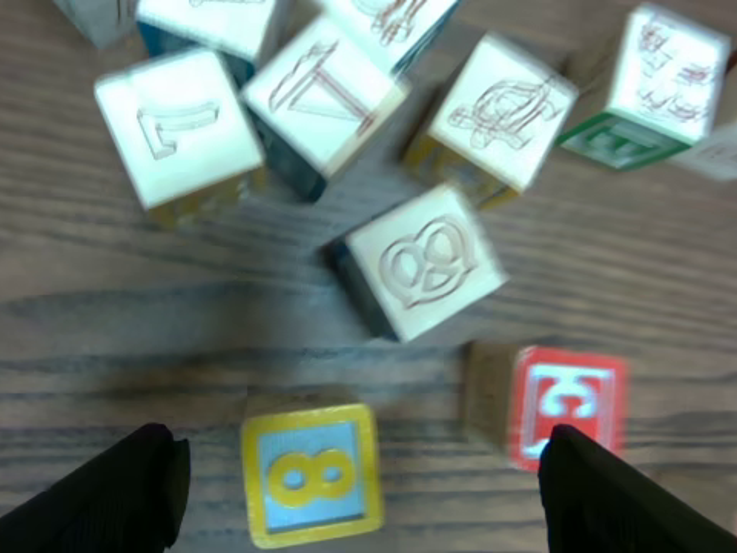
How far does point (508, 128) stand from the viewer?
128mm

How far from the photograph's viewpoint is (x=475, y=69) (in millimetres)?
127

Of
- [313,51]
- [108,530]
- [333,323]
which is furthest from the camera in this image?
[333,323]

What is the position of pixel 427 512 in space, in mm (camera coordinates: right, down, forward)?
(17, 70, 148)

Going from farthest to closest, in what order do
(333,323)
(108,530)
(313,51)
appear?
(333,323) > (313,51) > (108,530)

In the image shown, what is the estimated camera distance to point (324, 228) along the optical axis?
0.147 meters

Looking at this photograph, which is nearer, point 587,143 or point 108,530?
point 108,530

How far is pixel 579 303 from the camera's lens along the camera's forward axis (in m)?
0.162

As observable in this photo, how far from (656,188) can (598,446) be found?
0.121 metres

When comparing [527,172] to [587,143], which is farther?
[587,143]

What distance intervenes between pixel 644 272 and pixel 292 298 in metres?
0.116

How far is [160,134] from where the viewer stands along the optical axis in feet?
0.361

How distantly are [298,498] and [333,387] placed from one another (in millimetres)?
38

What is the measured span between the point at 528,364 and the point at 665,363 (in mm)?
72

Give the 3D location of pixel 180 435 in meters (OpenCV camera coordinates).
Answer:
(-0.052, 0.044, 0.135)

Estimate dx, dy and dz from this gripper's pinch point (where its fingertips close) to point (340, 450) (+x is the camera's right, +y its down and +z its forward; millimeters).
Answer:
(-1, 6, 19)

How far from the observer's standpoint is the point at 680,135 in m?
0.138

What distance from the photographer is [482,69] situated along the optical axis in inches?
5.03

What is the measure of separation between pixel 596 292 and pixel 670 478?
0.210 feet

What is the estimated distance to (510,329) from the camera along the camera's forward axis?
0.514 feet

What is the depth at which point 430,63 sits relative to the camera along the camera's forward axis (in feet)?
0.518

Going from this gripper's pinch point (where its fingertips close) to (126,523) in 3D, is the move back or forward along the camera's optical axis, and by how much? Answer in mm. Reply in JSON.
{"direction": "back", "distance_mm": 21}

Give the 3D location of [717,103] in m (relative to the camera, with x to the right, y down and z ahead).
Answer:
(0.103, -0.051, 0.150)

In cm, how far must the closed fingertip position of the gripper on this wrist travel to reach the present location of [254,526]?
3.3

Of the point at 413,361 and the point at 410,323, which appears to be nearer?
the point at 410,323

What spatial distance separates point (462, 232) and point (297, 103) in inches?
1.98

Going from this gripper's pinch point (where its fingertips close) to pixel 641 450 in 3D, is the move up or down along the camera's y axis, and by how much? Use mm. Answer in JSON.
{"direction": "down", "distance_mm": 22}
